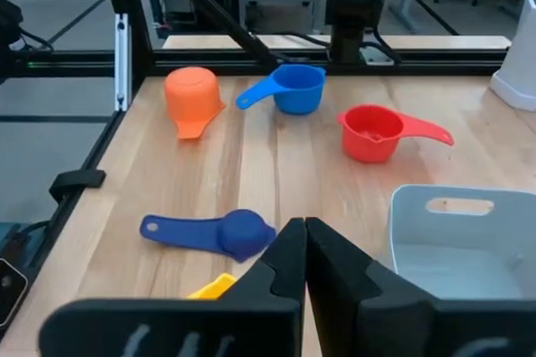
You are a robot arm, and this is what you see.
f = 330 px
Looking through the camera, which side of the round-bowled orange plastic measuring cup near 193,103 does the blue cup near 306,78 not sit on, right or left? Left
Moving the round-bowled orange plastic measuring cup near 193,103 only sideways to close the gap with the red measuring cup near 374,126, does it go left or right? Right
